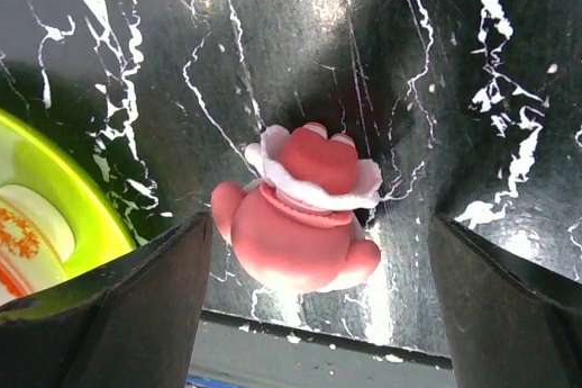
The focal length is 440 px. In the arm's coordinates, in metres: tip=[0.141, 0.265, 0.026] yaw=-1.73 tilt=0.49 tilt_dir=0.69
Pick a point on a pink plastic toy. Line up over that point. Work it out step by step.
Pink plastic toy: pixel (291, 227)
Spot straight below the gripper: (319, 225)
Offset right in the image ≈ -0.004 m
Offset up in the image ≈ 0.010 m
Image right, in the arm's axes = (cos(yaw), sin(yaw)) = (cos(-1.73), sin(-1.73)) = (-0.159, -0.987)
Image up, in the arm's axes = (-sin(yaw), cos(yaw)) = (0.987, -0.159)
Move = offset right × image right + offset up × image up = -0.004 × (-0.159, -0.987) + 0.010 × (0.987, -0.159) = (0.011, 0.002) m
Goal = tip + move = (0.141, 0.265) + (0.011, 0.002) = (0.152, 0.267) m
Distance to move = √(0.011² + 0.002²) = 0.011 m
Lined up to begin with (within 0.02 m)? 0.011 < 0.02, so yes
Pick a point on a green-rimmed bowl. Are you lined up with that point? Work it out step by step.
Green-rimmed bowl: pixel (3, 152)
Spot straight below the gripper: (319, 225)
Offset right in the image ≈ -0.169 m
Offset up in the image ≈ -0.009 m (measured parallel to the ground, though from here the point appears above the landing spot)
Image right, in the arm's axes = (cos(yaw), sin(yaw)) = (cos(-1.73), sin(-1.73)) = (-0.159, -0.987)
Image up, in the arm's axes = (-sin(yaw), cos(yaw)) = (0.987, -0.159)
Move = offset right × image right + offset up × image up = -0.169 × (-0.159, -0.987) + (-0.009) × (0.987, -0.159) = (0.018, 0.168) m
Goal = tip + move = (0.141, 0.265) + (0.018, 0.168) = (0.159, 0.433) m
Distance to move = √(0.018² + 0.168²) = 0.169 m
Lined up (within 0.02 m)? 0.169 ≥ 0.02, so no
